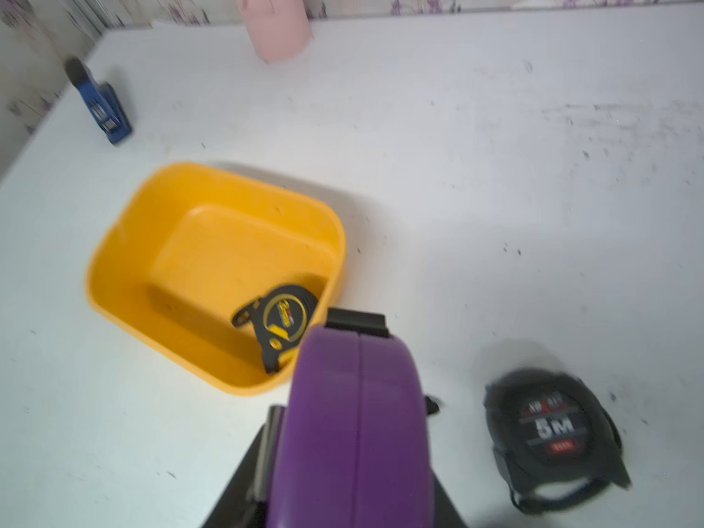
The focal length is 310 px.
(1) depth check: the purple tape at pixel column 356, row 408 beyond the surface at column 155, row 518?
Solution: no
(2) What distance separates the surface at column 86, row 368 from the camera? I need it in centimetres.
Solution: It's about 31.5 cm away.
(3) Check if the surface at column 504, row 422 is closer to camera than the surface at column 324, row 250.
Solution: yes
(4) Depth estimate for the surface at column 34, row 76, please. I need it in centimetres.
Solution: 52.4 cm.
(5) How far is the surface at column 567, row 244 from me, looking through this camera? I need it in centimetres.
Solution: It's about 29.9 cm away.
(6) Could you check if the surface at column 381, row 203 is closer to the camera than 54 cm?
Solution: yes
